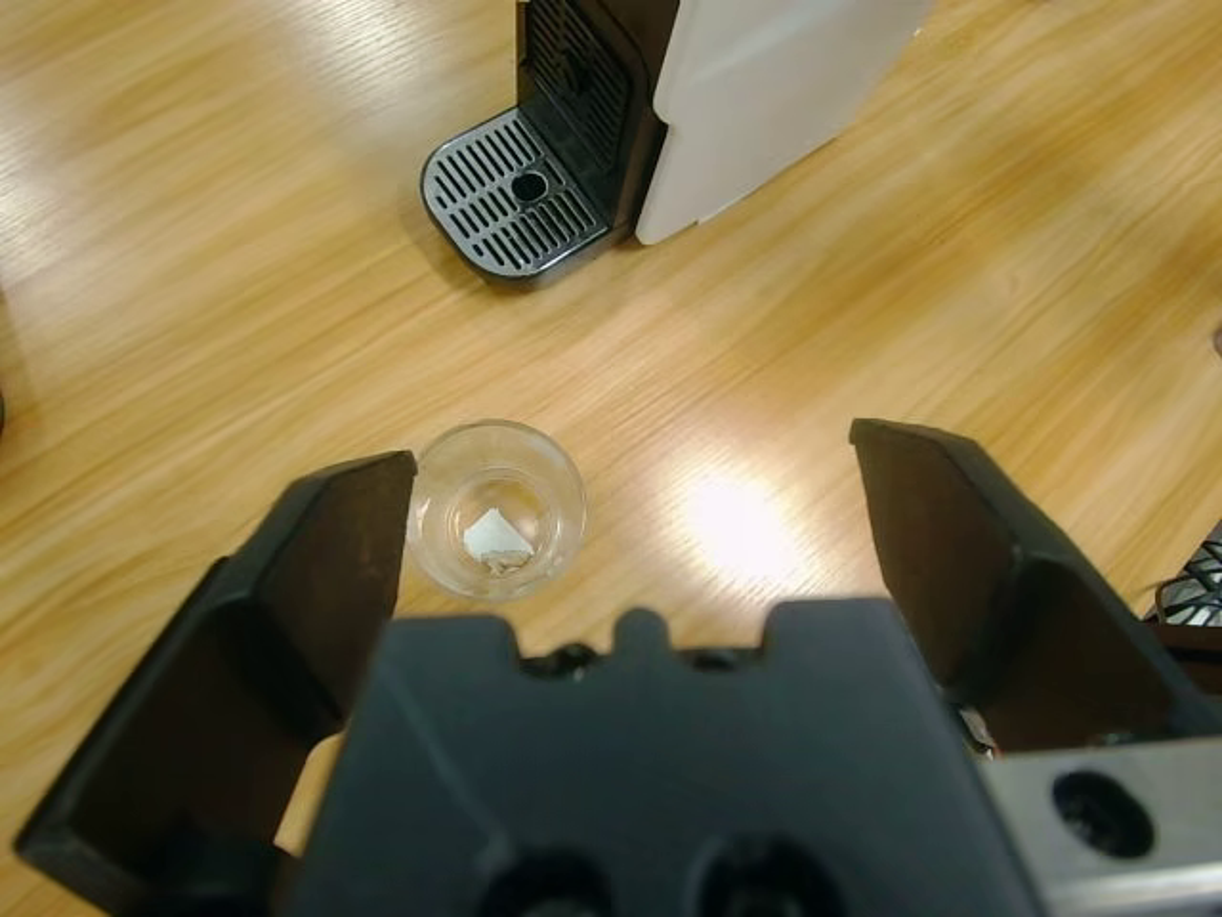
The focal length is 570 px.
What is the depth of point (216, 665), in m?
0.073
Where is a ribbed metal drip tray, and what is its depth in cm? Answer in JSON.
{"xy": [506, 201], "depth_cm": 29.7}
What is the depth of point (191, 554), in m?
0.267
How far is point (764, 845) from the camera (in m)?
0.045
